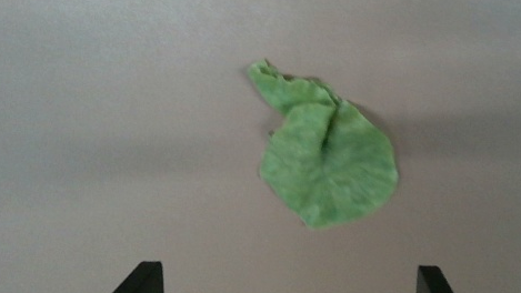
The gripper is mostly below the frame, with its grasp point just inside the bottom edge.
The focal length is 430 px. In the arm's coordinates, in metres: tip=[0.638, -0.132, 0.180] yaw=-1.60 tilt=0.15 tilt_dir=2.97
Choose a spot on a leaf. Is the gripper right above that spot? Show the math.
Leaf: pixel (328, 162)
Going straight down, the gripper lands at: (308, 154)
Error right in the image ≈ 0.015 m
Error up in the image ≈ -0.011 m
Image right, in the arm's axes = (cos(yaw), sin(yaw)) = (cos(-1.60), sin(-1.60)) = (-0.029, -1.000)
Image up, in the arm's axes = (-sin(yaw), cos(yaw)) = (1.000, -0.029)
Move = error right · image right + error up · image up = 0.015 · (-0.029, -1.000) + (-0.011) · (1.000, -0.029) = (-0.011, -0.015) m
Goal = tip + move = (0.638, -0.132) + (-0.011, -0.015) = (0.627, -0.147) m
Distance to move = √((-0.011)² + (-0.015)²) = 0.019 m
Lined up (within 0.02 m)? 0.019 < 0.02, so yes
